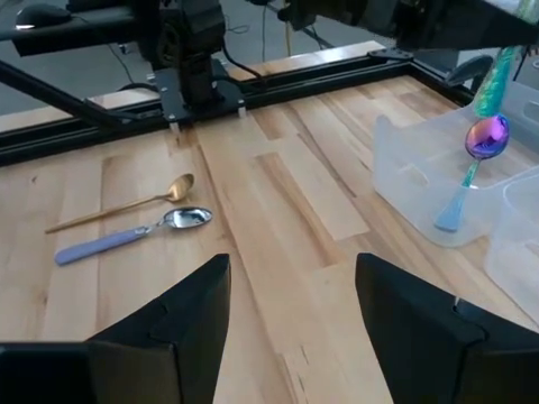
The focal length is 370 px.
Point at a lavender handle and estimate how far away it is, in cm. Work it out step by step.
Position in the image: (89, 248)
Opposite edges: (56, 259), (148, 228)
Size in pixels = sqrt((148 - 56)^2 + (259 - 228)^2) = 97 px
Physical size: about 9.6 cm
Depth = focal length * physical size / size in pixels = 370 * 9.6 / 97 = 36.6 cm
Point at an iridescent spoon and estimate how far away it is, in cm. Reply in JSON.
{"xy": [487, 135], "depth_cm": 40.5}
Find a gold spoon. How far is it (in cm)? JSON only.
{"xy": [183, 183], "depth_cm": 42.7}
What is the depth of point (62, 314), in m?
0.322
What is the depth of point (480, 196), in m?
0.298
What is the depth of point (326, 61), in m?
0.689
